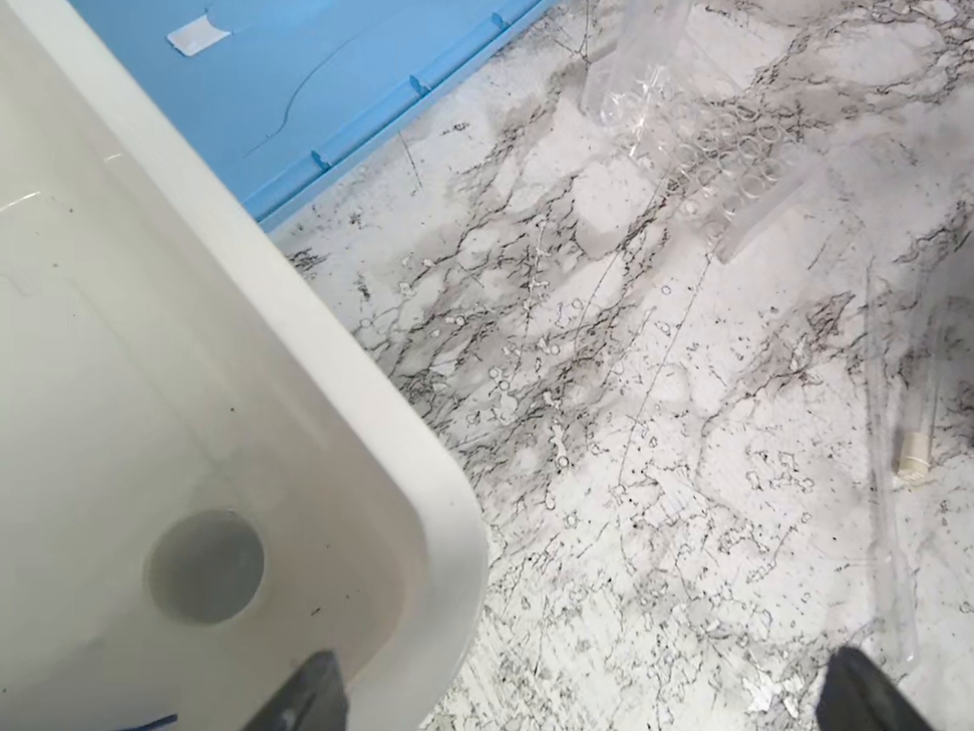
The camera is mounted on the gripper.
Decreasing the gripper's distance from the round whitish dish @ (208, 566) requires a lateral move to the left.
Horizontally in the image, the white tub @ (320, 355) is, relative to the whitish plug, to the left.
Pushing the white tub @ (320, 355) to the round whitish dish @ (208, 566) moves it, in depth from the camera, farther
